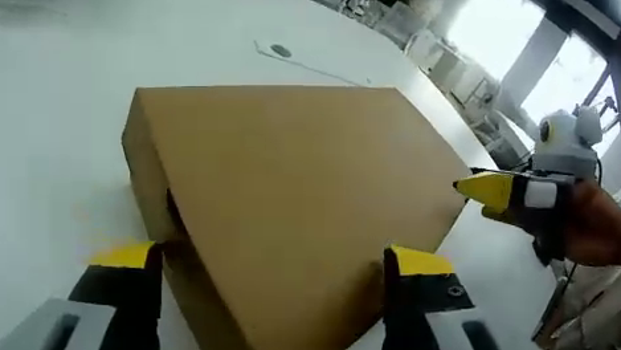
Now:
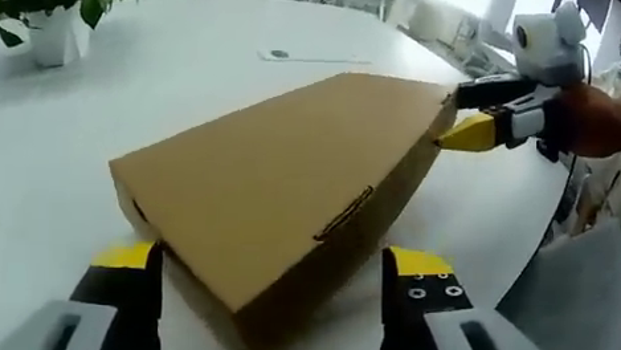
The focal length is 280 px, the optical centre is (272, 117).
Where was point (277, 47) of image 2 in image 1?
[281, 42]
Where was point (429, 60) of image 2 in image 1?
[446, 111]
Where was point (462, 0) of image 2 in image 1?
[488, 63]
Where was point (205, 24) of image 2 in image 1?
out of view
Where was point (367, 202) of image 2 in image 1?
moved
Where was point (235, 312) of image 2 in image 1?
on the gripper
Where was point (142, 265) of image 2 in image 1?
on the gripper
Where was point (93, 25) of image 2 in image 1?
out of view
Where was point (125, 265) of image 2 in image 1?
on the gripper
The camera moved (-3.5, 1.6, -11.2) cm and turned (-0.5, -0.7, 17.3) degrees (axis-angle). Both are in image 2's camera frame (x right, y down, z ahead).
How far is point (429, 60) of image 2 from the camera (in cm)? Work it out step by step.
In image 1: (446, 111)
Lens distortion: too large to triangulate
Depth by eye ≈ 81.9 cm
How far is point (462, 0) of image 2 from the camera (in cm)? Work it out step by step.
In image 1: (488, 63)
Lens distortion: too large to triangulate
Depth by eye ≈ 350.9 cm
